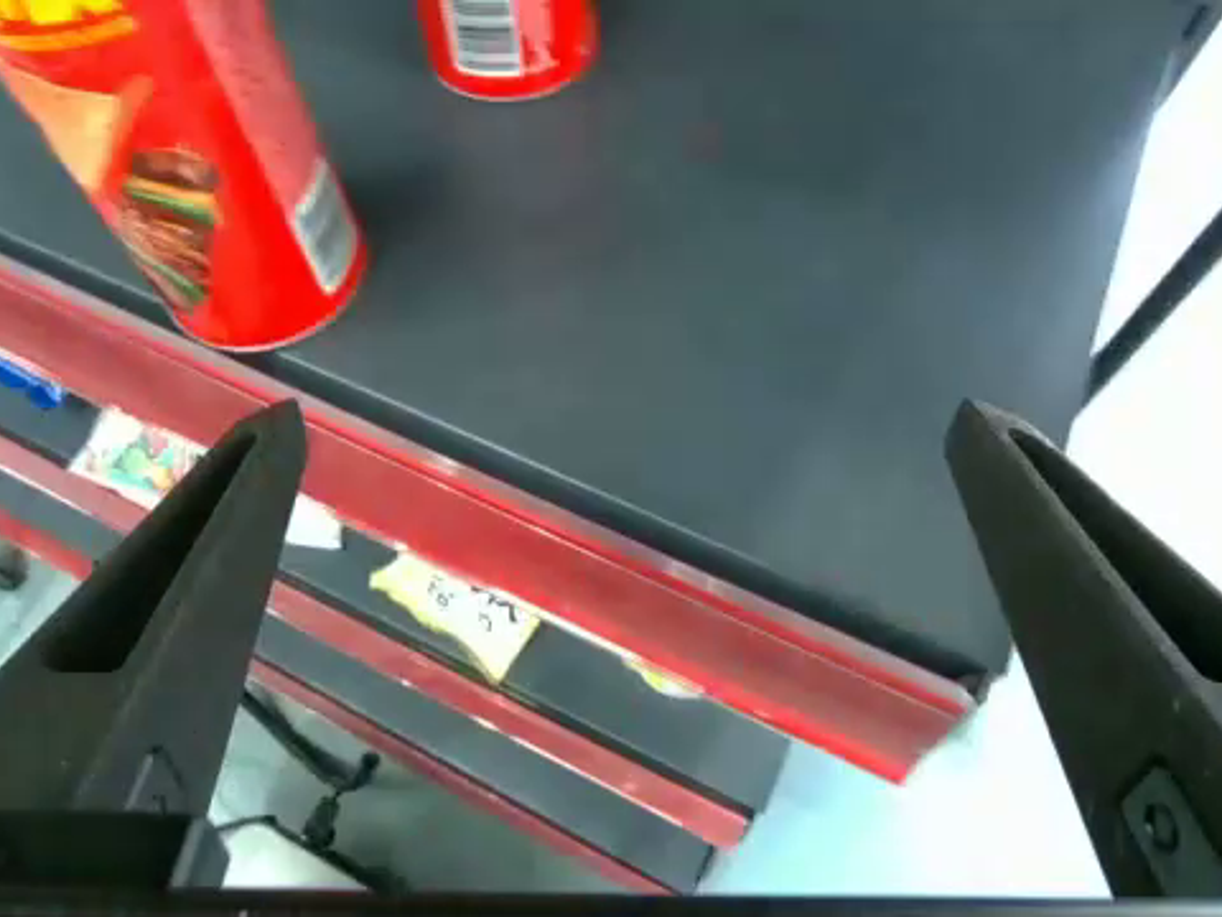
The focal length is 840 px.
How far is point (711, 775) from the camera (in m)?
0.577
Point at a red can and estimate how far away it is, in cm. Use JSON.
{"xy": [148, 80], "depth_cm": 18.0}
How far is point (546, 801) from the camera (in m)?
0.934
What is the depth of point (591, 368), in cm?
24.9
